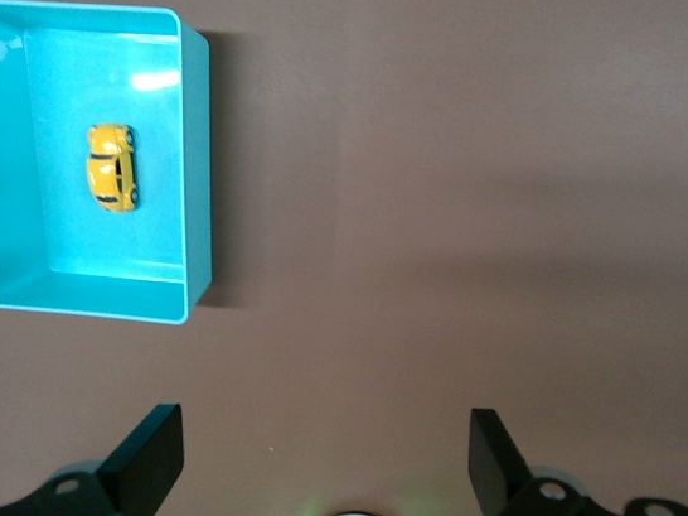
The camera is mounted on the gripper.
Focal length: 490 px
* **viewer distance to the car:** 0.572 m
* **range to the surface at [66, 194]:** 0.623 m
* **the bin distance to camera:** 0.556 m
